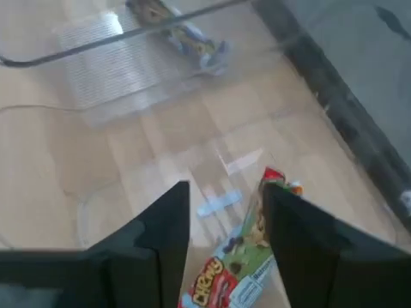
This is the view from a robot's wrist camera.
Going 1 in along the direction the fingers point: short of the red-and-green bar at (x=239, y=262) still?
Yes.
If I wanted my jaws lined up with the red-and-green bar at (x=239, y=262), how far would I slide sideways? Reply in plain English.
The left-right offset of the red-and-green bar at (x=239, y=262) with respect to the end effector is 0.015 m right.
